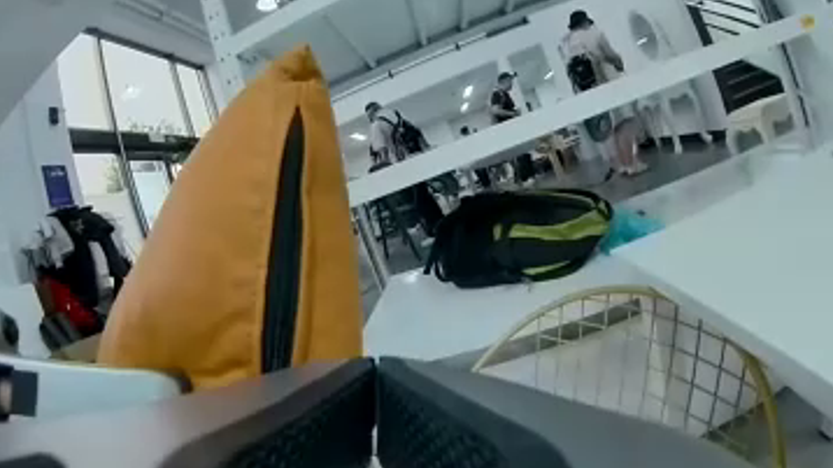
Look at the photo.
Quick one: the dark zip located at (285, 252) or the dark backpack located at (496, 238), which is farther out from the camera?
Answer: The dark backpack
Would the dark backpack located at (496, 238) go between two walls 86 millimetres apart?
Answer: No
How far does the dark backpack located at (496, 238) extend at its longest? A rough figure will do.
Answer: Around 402 millimetres
